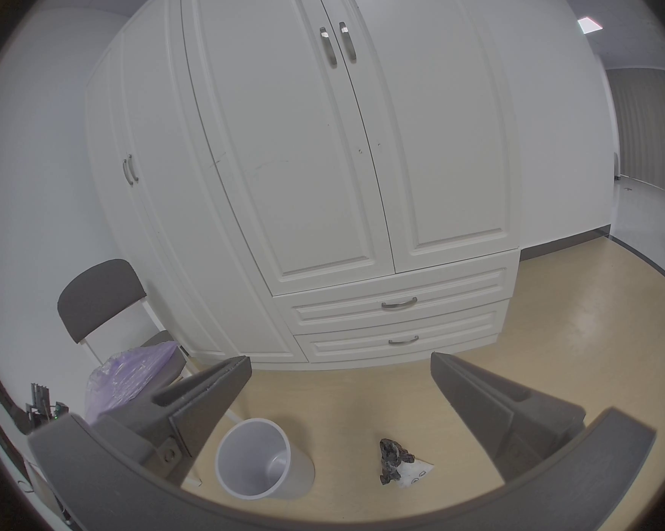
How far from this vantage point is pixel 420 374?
26.29 inches

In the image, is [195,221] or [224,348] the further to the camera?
[224,348]

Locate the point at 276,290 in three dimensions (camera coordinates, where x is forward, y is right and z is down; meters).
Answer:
(0.622, -0.180, 0.080)

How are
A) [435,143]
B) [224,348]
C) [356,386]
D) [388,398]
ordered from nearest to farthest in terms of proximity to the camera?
[435,143], [388,398], [356,386], [224,348]

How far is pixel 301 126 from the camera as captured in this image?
1.284 ft

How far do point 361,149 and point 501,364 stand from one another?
88.5cm

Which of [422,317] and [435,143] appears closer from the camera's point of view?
[435,143]

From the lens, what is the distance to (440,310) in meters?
0.573

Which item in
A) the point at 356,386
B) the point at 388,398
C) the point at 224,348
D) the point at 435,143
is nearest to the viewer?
the point at 435,143

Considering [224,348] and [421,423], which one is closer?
[421,423]

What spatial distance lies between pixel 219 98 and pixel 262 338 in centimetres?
82.9

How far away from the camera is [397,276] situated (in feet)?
1.757

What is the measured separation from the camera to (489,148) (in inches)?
13.65

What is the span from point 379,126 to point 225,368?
487 millimetres

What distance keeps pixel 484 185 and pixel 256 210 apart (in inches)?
23.74

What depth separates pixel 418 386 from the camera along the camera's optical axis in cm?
62.9

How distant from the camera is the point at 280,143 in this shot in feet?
1.362

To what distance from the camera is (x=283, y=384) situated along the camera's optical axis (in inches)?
31.90

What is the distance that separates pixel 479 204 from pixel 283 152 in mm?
509

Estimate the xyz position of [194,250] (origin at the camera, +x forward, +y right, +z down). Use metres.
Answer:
(0.595, -0.476, -0.049)

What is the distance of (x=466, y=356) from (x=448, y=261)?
456 mm

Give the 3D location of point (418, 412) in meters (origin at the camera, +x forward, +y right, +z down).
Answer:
(0.543, 0.291, 0.507)

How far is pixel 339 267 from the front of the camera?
1.821 feet
